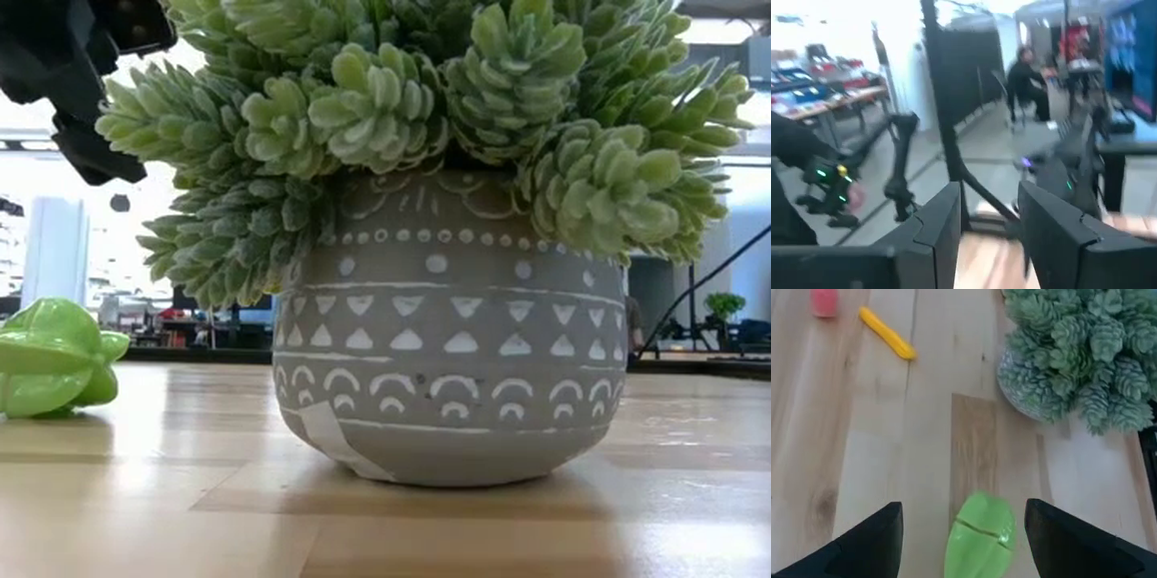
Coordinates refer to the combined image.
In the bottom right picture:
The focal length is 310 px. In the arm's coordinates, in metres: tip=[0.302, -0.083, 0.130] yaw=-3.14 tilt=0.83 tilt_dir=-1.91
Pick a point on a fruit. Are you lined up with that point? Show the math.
Fruit: at (979, 544)
Going straight down, the gripper lands at: (886, 556)
Error right in the picture ≈ 0.057 m
Error up in the picture ≈ 0.006 m
Picture right, in the arm's axes = (cos(yaw), sin(yaw)) = (cos(-3.14), sin(-3.14)) = (-1.000, -0.002)
Picture up, in the arm's axes = (-sin(yaw), cos(yaw)) = (0.002, -1.000)
Move = error right × picture right + error up × picture up = 0.057 × (-1.000, -0.002) + 0.006 × (0.002, -1.000) = (-0.057, -0.006) m
Goal = tip + move = (0.302, -0.083) + (-0.057, -0.006) = (0.245, -0.089) m
Distance to move = √((-0.057)² + (-0.006)²) = 0.057 m
Lined up (within 0.02 m)? 0.057 ≥ 0.02, so no
